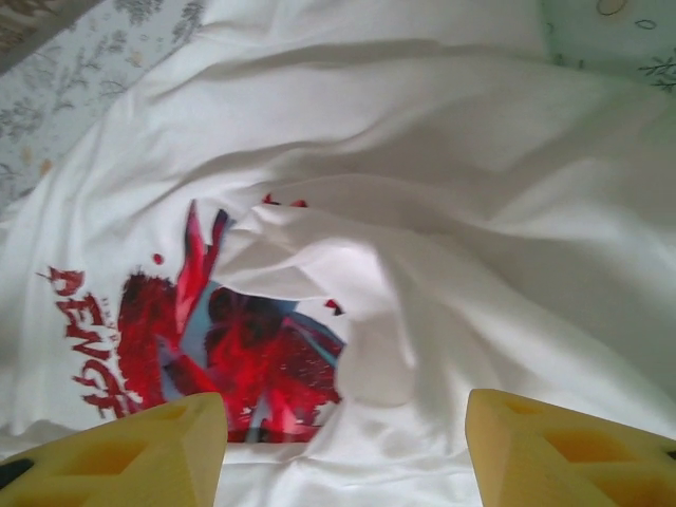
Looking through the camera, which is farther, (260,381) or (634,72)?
(260,381)

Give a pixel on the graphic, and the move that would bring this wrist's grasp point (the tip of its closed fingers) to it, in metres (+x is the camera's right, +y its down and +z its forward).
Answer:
[233, 360], offset (-0.065, 0.029, 0.153)

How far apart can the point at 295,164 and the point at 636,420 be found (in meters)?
0.180

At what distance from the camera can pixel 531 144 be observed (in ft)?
0.534

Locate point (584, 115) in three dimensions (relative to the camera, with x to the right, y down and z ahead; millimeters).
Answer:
(92, -52, 153)

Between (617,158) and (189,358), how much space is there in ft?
0.828

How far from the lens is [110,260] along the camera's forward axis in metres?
0.306

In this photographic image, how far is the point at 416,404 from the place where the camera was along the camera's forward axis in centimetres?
13.9

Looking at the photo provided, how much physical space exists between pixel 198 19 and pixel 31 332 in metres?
0.319

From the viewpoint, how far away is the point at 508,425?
7.3 cm

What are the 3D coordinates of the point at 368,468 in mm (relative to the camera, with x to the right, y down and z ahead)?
(13, 105, 200)

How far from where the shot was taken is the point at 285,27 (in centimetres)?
22.1

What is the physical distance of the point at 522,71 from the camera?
16.3 centimetres

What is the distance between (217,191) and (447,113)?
0.138 meters

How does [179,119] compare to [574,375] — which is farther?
[179,119]

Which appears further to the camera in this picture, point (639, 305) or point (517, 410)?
point (639, 305)

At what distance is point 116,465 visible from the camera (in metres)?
0.072

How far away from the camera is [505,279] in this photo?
17.0 centimetres
